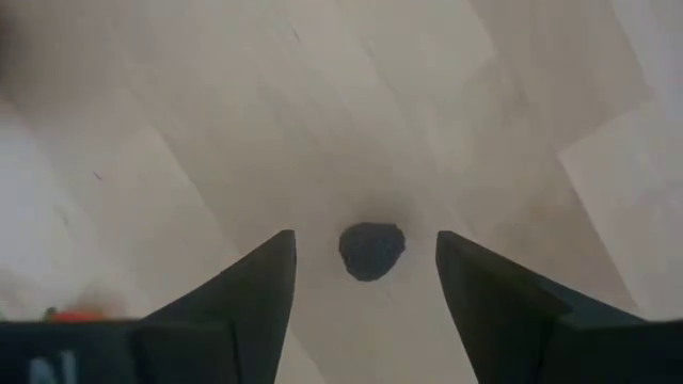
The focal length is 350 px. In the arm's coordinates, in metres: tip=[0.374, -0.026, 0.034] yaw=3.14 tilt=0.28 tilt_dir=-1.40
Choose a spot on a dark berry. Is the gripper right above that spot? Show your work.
Dark berry: at (372, 251)
Spot straight below the gripper: (370, 229)
Gap right in the picture: about 0.001 m
Gap up in the picture: about -0.009 m
Picture right, in the arm's axes = (cos(yaw), sin(yaw)) = (cos(3.14), sin(3.14)) = (-1.000, 0.002)
Picture up, in the arm's axes = (-sin(yaw), cos(yaw)) = (-0.002, -1.000)
Move = gap right * picture right + gap up * picture up = 0.001 * (-1.000, 0.002) + (-0.009) * (-0.002, -1.000) = (-0.001, 0.009) m
Target = tip + move = (0.374, -0.026) + (-0.001, 0.009) = (0.373, -0.017) m
Length of the move = sqrt((-0.001)^2 + 0.009^2) = 0.009 m
Lined up (within 0.02 m)? 0.009 < 0.02, so yes
